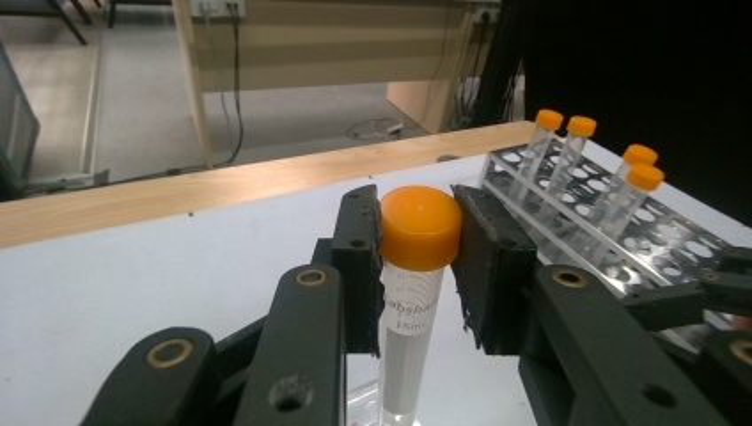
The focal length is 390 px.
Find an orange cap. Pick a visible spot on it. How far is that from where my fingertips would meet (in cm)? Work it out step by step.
Where the fingertips would meet: at (410, 234), depth ≈ 11.2 cm
Orange cap: at (421, 215), depth ≈ 8.6 cm
Ahead = object depth − fingertip depth = 8.6 − 11.2 = -2.6 cm
Right of the fingertips ≈ 0.0 cm
Down from the fingertips ≈ -0.6 cm
Distance = √(ahead² + right² + down²) = √((-2.6)² + 0.0² + (-0.6)²) = 2.7 cm
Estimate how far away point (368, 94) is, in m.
2.481
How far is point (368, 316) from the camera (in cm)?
7.8
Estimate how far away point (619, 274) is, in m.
0.309
